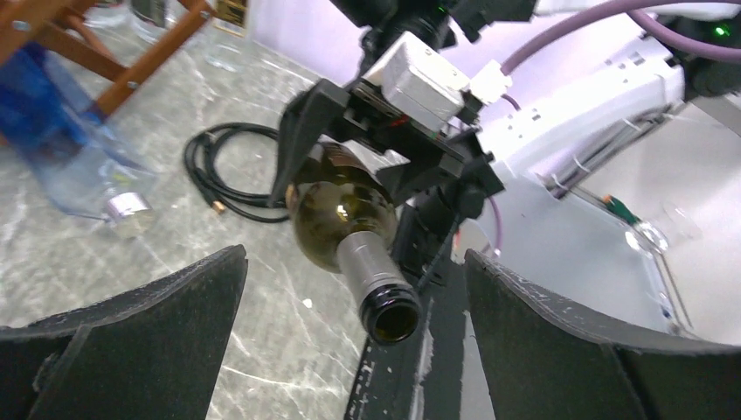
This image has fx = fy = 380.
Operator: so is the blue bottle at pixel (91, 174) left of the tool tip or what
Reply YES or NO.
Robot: YES
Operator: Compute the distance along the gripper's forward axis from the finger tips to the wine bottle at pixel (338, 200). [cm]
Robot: roughly 7.8 centimeters
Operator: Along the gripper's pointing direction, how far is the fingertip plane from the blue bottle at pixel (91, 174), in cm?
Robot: roughly 13.0 centimeters
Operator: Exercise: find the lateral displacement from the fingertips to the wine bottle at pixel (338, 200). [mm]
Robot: left 15 millimeters
